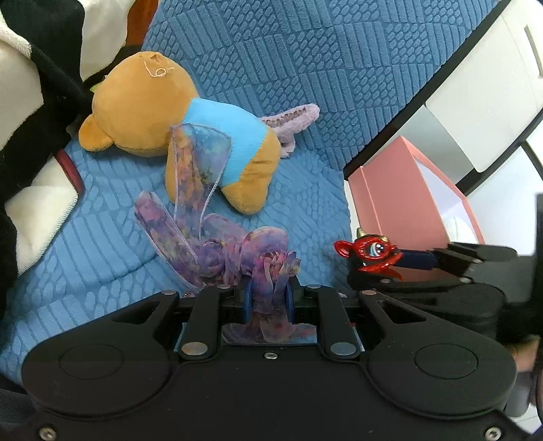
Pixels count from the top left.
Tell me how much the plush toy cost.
I can't tell what the plush toy cost from the photo.

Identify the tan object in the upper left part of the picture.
It looks like a stuffed plush toy.

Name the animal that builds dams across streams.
The beaver

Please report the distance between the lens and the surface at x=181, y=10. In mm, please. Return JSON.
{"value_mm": 224}

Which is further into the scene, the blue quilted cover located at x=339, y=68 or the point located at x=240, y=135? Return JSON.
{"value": "blue quilted cover"}

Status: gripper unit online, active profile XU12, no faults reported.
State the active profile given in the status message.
The active profile is XU12.

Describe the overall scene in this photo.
A black gripper reaches over a blue textured cover, with a crumpled purple sheer fabric item between its jaws. Behind it lies a tan plush toy with a light blue middle, and a black and cream fabric item is at the left. A pink box-like object and a small shiny red item are on the right.

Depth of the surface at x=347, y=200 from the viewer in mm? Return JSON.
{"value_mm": 391}

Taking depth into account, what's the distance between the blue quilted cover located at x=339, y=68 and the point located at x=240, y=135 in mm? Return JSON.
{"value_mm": 189}

